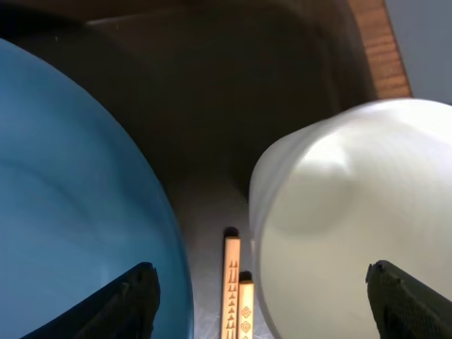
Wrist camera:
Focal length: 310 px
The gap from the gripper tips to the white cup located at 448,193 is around 0.071m.
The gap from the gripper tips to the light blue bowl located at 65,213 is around 0.099m.
